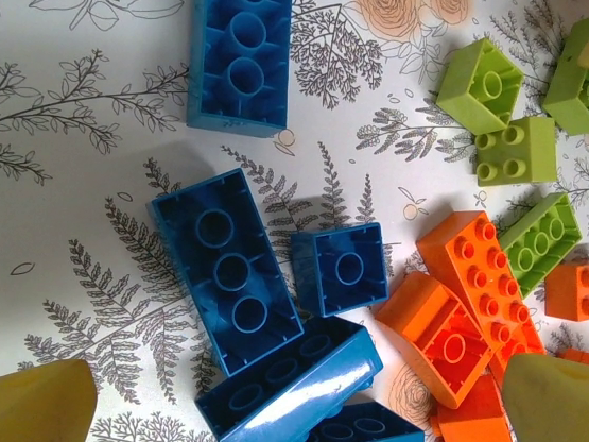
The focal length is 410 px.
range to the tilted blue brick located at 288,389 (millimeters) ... 137
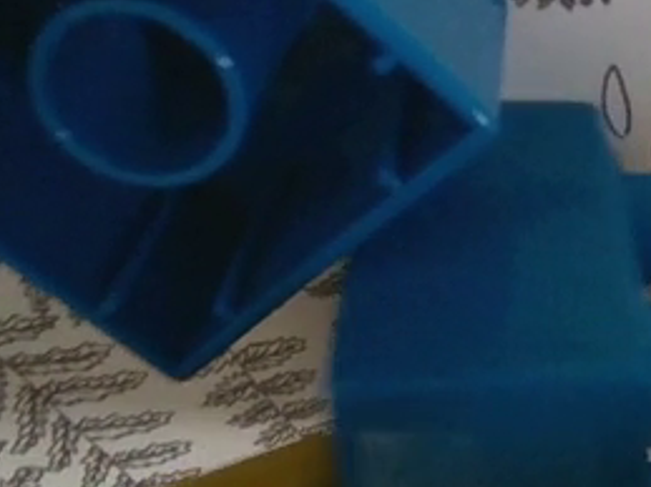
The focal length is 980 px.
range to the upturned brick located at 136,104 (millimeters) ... 65
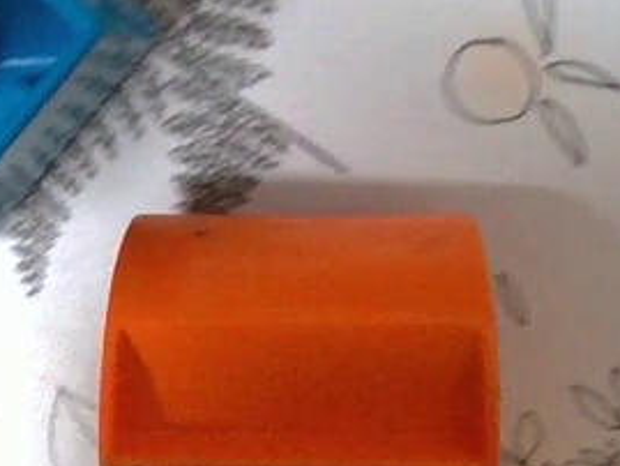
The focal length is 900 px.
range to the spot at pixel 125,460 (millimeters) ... 69
